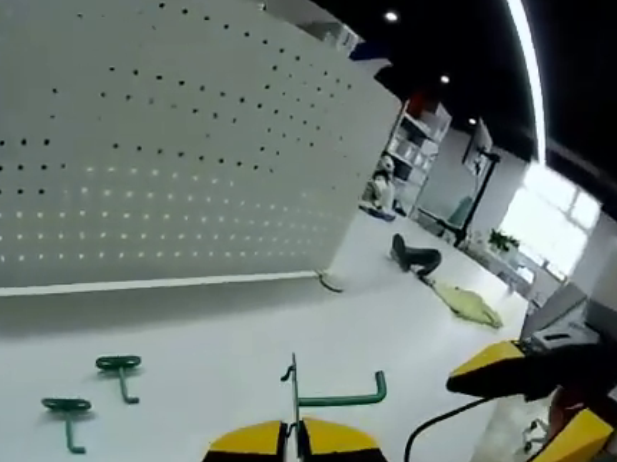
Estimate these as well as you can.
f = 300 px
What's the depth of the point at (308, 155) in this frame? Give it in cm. 43.5 cm
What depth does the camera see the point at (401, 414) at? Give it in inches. 12.2 in
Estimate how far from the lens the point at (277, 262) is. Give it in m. 0.503 m
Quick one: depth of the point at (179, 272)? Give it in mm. 383 mm
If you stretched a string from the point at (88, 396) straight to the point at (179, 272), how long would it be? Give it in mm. 221 mm
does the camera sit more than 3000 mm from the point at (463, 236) no
